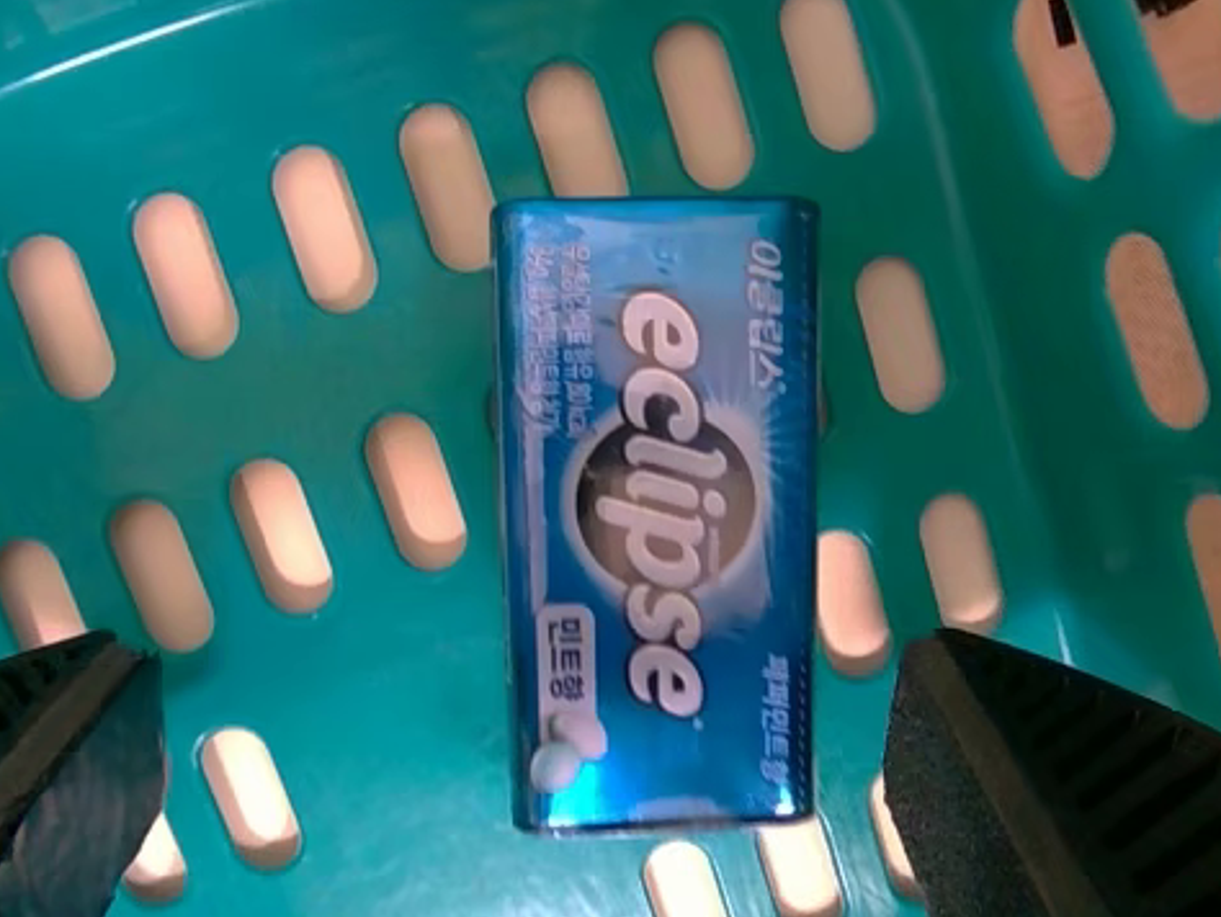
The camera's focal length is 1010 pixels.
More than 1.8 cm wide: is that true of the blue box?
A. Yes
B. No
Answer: A
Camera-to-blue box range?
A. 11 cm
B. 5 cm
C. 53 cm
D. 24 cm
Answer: A
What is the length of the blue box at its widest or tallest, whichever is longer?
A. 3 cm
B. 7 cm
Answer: B
